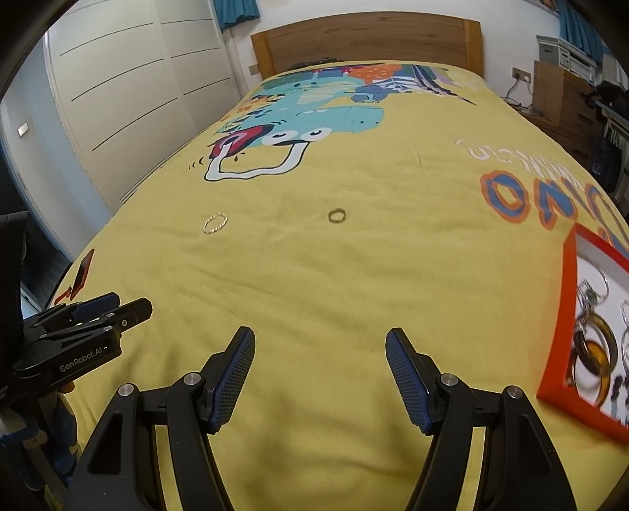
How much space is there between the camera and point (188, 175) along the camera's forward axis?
48.8 cm

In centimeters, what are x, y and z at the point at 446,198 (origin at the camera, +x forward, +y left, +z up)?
(25.6, -15.1, 8.4)

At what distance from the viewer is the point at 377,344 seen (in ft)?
0.569

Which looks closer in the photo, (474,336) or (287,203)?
(474,336)

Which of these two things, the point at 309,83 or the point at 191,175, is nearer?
the point at 191,175

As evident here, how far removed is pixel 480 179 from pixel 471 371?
265 millimetres

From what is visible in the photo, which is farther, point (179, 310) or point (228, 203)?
point (228, 203)

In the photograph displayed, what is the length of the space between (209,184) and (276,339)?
35.7 cm

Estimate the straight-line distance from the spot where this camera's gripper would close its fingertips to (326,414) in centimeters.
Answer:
6.8

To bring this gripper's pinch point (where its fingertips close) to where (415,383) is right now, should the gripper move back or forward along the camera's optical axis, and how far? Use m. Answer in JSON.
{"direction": "back", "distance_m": 0.058}

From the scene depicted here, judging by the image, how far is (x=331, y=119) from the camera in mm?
514

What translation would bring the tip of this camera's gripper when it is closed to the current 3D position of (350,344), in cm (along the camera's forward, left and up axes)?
(4.8, -2.1, -2.2)

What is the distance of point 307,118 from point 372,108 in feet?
0.586

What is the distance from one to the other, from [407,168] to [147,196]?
0.626 m

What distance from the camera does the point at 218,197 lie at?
363 millimetres

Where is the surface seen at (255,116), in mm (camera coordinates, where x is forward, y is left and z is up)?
(693, 223, 521)

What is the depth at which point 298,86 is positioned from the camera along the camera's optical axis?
98.9 centimetres

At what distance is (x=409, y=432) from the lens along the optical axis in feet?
0.416

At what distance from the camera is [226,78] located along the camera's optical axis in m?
1.301

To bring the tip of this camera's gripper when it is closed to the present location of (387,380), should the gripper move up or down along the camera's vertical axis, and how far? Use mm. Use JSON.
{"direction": "down", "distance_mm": 43}

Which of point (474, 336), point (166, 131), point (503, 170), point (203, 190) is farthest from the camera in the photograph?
point (166, 131)

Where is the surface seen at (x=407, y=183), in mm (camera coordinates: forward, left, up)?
(284, -111, 108)

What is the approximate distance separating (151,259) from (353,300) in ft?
1.004

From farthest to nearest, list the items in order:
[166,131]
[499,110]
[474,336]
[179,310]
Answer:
[166,131] → [499,110] → [179,310] → [474,336]

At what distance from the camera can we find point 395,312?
18.6 cm

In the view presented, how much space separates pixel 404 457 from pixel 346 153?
0.398 metres

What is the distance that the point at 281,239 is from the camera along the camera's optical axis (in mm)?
263
